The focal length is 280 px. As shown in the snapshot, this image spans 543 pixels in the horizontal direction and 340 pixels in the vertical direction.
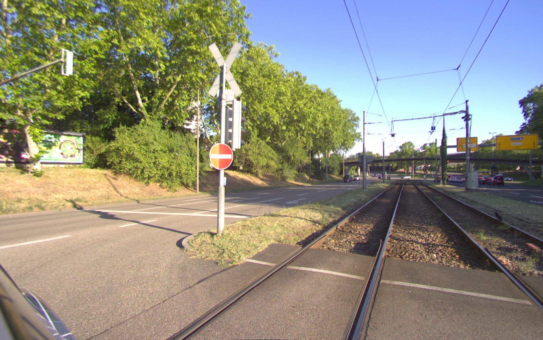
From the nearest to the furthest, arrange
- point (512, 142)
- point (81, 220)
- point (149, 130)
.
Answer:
point (81, 220)
point (149, 130)
point (512, 142)

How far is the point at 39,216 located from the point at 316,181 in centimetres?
5200

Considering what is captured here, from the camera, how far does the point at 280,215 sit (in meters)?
10.1

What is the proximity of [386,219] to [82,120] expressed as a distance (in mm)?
38480

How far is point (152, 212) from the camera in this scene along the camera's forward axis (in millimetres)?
12851

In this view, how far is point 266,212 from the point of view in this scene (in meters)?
12.1

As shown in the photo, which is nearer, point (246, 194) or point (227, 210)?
point (227, 210)

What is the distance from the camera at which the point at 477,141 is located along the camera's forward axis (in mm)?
40162

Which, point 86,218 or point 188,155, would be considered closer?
point 86,218

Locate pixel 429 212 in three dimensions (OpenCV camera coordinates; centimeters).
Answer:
(722, 187, 1253)

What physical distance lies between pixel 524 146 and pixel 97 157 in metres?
52.0

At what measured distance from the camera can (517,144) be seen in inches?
1496

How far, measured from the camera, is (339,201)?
52.0ft

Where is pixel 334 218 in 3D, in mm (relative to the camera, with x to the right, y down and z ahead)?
(2528, 1805, 10638)

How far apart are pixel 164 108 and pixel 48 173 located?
10787mm

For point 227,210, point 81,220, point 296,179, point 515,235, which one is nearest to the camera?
point 515,235

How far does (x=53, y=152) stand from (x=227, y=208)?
19.6m

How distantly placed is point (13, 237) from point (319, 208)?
10.2m

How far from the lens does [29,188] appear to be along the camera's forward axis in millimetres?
16720

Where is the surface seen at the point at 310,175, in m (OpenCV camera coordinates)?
(8.64, 1.20, 56.83)

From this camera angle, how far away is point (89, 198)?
1796 centimetres

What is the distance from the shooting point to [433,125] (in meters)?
25.3
